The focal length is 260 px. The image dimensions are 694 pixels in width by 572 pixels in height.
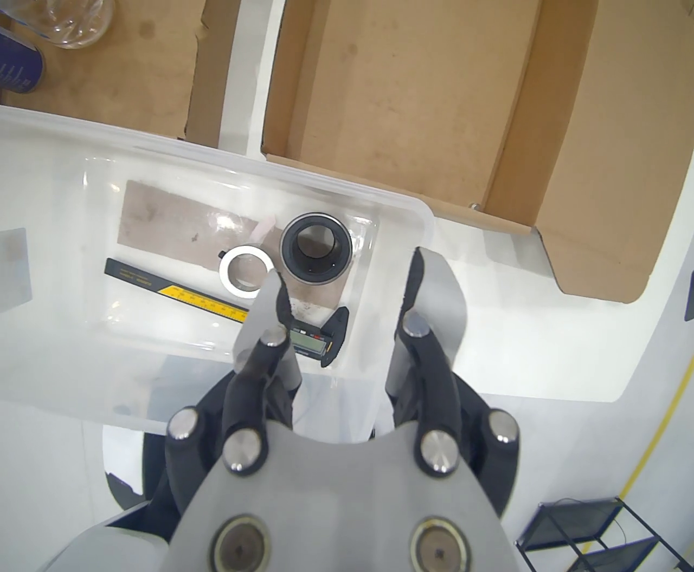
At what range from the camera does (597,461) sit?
140.0 cm

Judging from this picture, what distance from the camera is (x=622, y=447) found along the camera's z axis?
1406 mm

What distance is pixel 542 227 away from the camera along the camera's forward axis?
0.203 m

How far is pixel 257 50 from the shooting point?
20.5 cm

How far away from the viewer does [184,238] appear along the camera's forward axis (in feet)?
0.769

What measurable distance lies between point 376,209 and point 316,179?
0.107m

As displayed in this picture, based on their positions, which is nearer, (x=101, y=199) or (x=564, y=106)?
(x=564, y=106)

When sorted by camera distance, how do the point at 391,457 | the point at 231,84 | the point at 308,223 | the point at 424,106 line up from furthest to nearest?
the point at 424,106, the point at 231,84, the point at 308,223, the point at 391,457

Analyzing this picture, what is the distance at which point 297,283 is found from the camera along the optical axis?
10.13 inches

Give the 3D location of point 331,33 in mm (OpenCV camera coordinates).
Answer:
(-12, -203, 207)

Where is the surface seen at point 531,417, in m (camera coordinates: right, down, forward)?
(0.936, 0.717, 1.259)

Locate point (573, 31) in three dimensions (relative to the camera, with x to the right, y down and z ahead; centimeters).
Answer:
(18.2, -19.6, 18.3)

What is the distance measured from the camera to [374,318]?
0.904 feet

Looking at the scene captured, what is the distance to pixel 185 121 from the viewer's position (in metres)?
0.212

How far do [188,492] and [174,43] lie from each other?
29.7cm

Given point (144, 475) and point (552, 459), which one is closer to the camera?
point (144, 475)

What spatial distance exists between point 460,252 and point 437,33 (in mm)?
201

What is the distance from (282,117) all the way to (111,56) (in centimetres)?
15.8

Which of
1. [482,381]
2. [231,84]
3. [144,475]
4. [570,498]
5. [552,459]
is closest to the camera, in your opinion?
[231,84]

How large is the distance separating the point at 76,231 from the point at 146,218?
6.8cm

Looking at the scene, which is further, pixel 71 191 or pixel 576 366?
pixel 576 366

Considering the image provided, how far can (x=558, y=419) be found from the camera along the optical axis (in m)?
1.281

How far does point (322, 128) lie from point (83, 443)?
5.386ft
